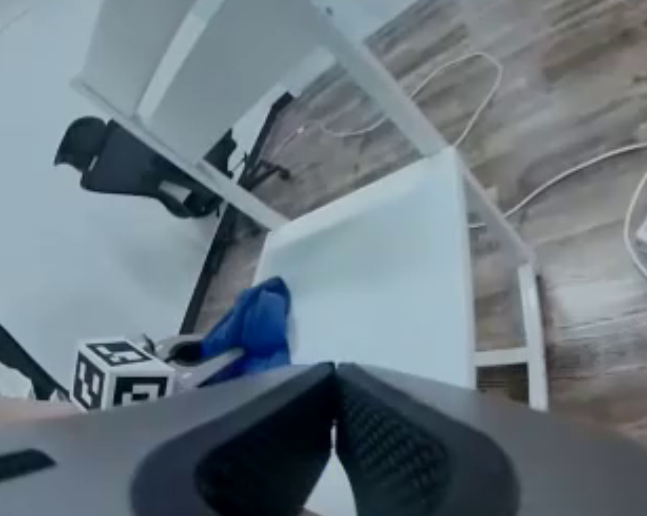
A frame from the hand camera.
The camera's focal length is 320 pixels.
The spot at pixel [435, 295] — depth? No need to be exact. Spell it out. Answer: twenty-nine centimetres
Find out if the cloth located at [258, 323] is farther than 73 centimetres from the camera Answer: no
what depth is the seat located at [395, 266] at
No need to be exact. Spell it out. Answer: thirty-four centimetres
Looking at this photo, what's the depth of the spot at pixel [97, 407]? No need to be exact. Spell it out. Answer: twenty-six centimetres
